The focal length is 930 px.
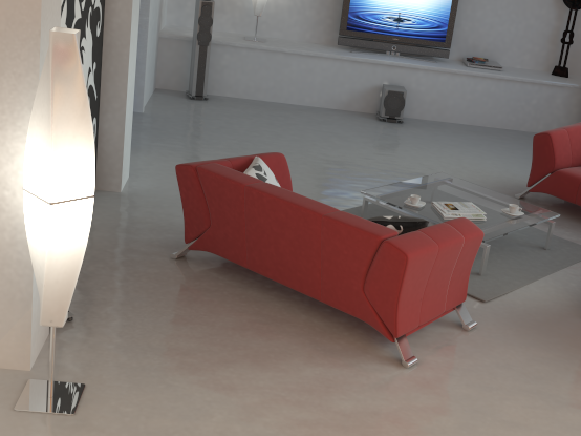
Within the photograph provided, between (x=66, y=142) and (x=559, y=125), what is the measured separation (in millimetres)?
8226

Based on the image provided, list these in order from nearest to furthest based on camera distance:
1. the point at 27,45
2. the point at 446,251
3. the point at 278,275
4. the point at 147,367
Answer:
the point at 27,45 → the point at 147,367 → the point at 446,251 → the point at 278,275

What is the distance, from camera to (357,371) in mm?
5145

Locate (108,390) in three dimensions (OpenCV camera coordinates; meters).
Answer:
(-0.90, 0.85, 4.69)

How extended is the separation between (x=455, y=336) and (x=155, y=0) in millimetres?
5792

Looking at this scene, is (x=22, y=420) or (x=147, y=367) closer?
(x=22, y=420)

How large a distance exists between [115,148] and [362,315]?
9.29 ft

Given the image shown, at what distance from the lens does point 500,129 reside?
1101 centimetres

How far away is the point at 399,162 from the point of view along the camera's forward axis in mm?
9163

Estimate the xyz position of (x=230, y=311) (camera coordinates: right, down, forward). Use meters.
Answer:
(-0.36, 0.56, 5.66)

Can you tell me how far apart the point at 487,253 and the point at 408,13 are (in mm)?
5120

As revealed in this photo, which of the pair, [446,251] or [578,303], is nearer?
[446,251]

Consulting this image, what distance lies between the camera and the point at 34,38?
421 cm

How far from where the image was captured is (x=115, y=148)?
729 cm

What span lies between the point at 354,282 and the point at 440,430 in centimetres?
102

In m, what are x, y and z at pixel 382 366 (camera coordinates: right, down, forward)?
(0.52, 0.83, 5.23)

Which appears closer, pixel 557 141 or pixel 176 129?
pixel 557 141

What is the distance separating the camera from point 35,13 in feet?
13.7

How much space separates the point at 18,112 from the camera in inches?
170

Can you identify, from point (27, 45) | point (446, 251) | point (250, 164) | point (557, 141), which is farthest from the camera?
point (557, 141)

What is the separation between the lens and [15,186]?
4.45 m

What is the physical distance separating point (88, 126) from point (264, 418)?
5.43ft

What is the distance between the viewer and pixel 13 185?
14.6ft
